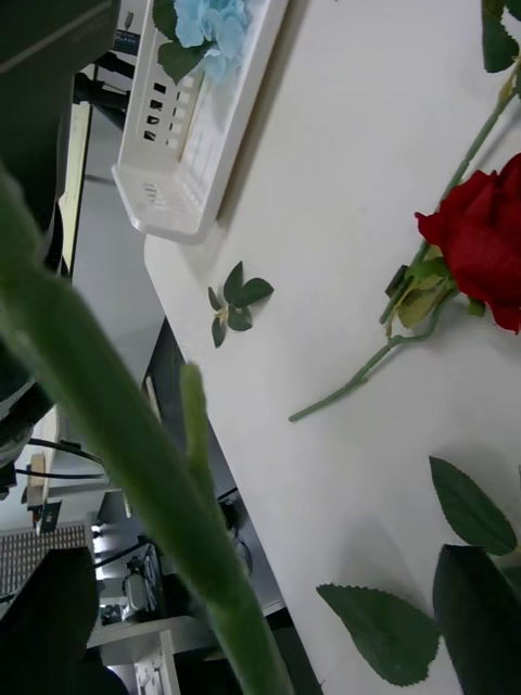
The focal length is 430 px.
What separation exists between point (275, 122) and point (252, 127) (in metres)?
0.063

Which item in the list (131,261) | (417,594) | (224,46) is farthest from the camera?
(131,261)

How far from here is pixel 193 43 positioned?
21.74 inches

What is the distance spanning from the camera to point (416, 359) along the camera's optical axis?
321mm

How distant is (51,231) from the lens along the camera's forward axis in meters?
0.128

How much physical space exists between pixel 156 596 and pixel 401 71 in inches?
115.77

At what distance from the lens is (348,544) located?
1.215 ft

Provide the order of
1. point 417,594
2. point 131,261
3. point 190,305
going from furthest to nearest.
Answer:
point 131,261 > point 190,305 > point 417,594

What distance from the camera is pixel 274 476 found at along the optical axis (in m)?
0.476

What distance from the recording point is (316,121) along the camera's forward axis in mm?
447

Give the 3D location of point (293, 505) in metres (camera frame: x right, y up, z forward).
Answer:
(0.040, -0.163, 0.442)

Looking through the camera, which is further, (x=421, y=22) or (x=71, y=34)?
(x=421, y=22)

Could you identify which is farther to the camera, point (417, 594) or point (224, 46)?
point (224, 46)

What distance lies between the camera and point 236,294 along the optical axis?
563 mm

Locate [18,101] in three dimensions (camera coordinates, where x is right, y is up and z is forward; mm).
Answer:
(-47, 49, 83)

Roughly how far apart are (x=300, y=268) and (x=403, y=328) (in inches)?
6.22

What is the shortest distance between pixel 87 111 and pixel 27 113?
6.275 feet

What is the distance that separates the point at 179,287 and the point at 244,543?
160.7cm

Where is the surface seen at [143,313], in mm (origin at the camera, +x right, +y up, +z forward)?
(-765, 246, 2940)

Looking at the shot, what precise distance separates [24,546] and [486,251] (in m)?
4.497

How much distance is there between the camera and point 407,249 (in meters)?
0.335

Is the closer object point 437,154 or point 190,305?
point 437,154

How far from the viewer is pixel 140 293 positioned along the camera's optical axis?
9.238 ft
